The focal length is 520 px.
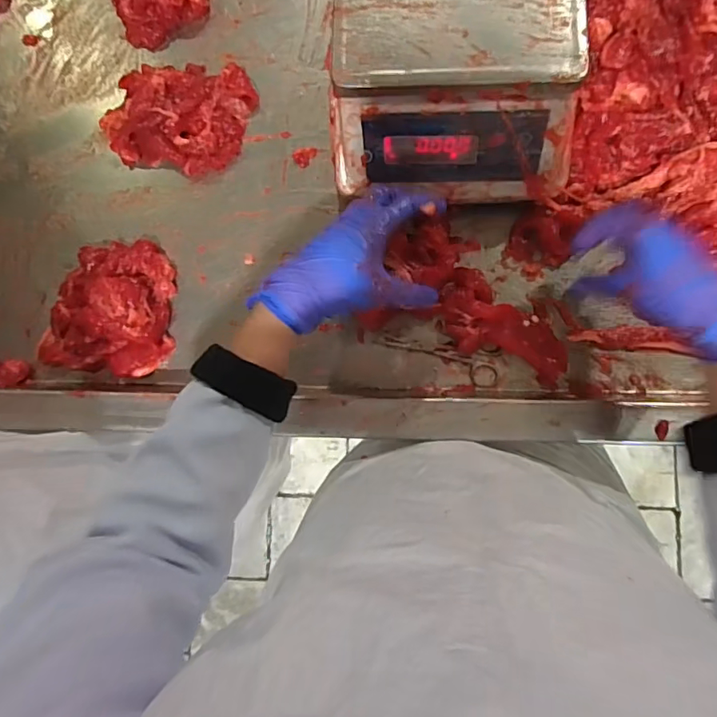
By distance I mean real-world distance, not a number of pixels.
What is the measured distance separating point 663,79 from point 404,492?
1.479 feet

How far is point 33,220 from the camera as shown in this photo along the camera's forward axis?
0.59 metres

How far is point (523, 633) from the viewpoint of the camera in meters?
0.20

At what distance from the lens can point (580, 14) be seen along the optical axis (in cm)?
38.4

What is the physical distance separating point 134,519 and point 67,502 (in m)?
0.20

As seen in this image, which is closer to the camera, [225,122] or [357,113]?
[357,113]

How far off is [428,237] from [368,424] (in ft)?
0.63

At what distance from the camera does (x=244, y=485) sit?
390 mm

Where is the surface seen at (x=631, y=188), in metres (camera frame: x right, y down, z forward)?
(0.265, -0.166, 0.477)

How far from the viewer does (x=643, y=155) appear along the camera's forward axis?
47.1 cm

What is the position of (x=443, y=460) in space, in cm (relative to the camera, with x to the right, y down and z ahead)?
(7.0, 8.1, 44.1)

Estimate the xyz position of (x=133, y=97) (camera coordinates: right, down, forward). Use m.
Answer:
(-0.242, -0.282, 0.529)

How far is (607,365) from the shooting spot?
515mm

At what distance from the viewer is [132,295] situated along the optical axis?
0.54 meters

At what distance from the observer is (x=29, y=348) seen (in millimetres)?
592

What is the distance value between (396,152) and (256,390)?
0.843ft

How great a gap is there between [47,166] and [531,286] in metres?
0.57

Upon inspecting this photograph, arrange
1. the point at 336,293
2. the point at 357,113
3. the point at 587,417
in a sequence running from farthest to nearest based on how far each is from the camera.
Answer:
the point at 587,417 → the point at 357,113 → the point at 336,293

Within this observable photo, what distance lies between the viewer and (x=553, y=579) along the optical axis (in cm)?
24.0

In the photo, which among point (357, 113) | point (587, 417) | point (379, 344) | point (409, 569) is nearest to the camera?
point (409, 569)

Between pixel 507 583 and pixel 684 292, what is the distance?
248mm

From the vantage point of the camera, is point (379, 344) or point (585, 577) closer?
point (585, 577)

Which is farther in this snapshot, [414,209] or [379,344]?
[379,344]
